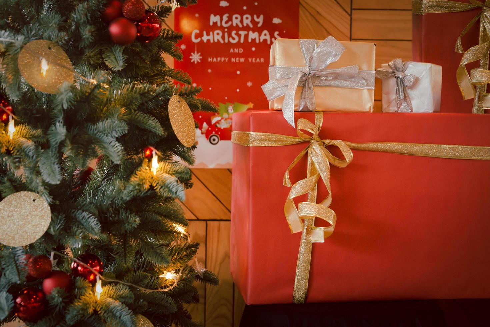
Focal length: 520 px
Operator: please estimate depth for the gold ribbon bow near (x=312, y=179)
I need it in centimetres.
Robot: Roughly 99.7 cm
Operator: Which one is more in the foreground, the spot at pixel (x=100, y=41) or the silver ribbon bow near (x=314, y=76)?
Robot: The spot at pixel (x=100, y=41)
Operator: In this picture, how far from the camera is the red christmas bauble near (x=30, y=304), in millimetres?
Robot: Roughly 805 mm
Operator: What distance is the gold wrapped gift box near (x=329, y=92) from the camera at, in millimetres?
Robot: Roughly 1073 mm
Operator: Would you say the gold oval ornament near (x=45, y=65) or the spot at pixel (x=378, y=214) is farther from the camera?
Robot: The spot at pixel (x=378, y=214)
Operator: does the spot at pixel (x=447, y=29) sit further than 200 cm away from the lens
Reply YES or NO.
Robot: NO
